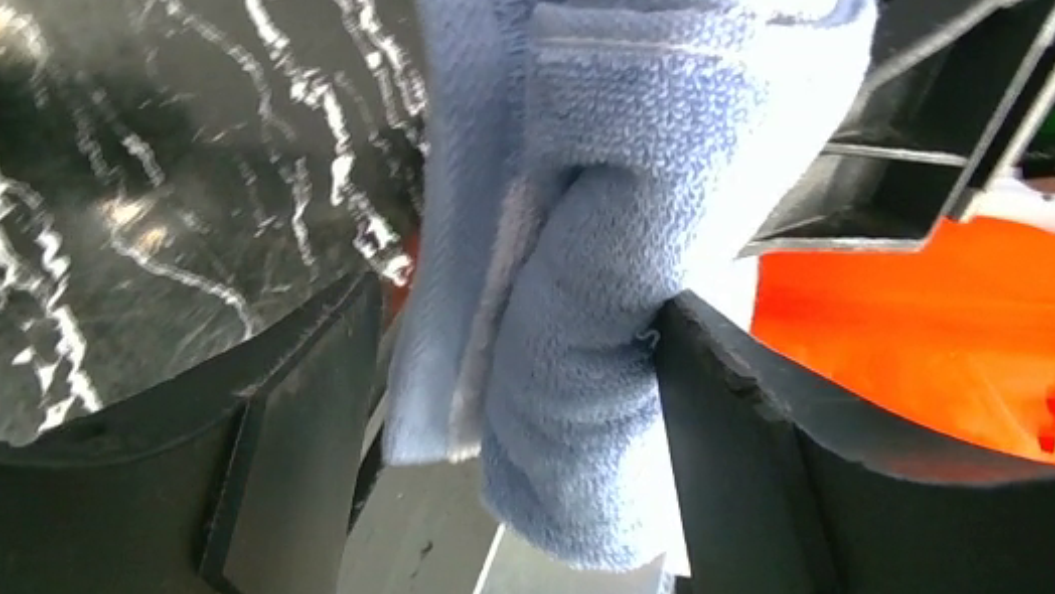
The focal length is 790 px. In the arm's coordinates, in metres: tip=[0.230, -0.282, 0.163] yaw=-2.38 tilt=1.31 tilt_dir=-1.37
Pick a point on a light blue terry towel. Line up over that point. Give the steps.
Light blue terry towel: pixel (649, 51)
Spot straight below the gripper: (21, 284)
Error right in the image ≈ -0.031 m (measured parallel to the ground, though from here the point appears right of the landing spot)
Error up in the image ≈ 0.036 m
Image right, in the arm's axes = (cos(yaw), sin(yaw)) = (cos(-2.38), sin(-2.38)) = (-0.724, -0.690)
Image up, in the arm's axes = (-sin(yaw), cos(yaw)) = (0.690, -0.724)
Move = error right × image right + error up × image up = -0.031 × (-0.724, -0.690) + 0.036 × (0.690, -0.724) = (0.047, -0.005) m
Goal = tip + move = (0.230, -0.282) + (0.047, -0.005) = (0.277, -0.287) m
Length of the move = √(0.047² + (-0.005)²) = 0.047 m
Lined up before moving (within 0.02 m)? 0.047 ≥ 0.02, so no
